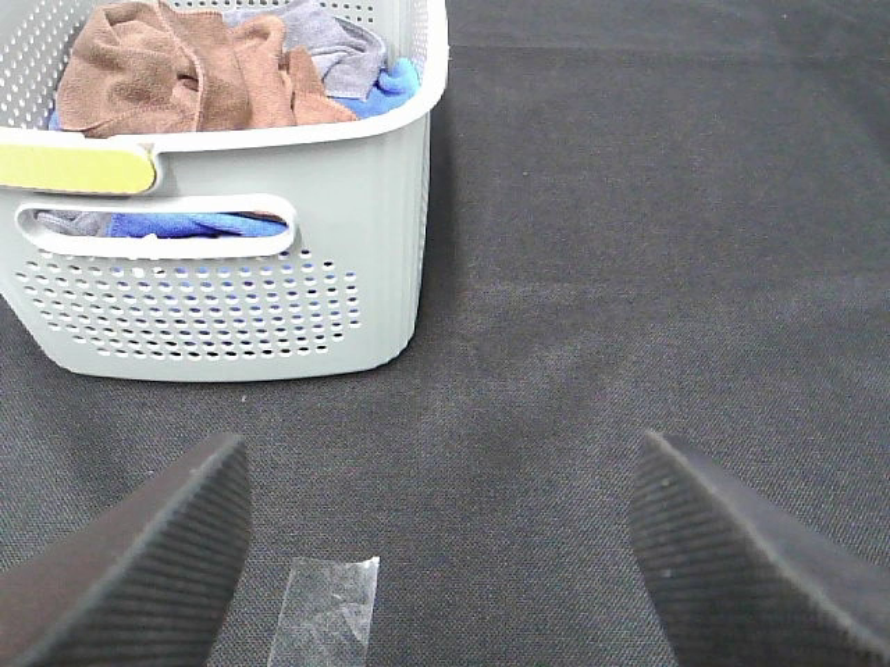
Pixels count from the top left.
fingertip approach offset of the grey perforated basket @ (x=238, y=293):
23.2 centimetres.
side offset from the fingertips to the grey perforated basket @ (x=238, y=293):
Left by 10.1 centimetres.
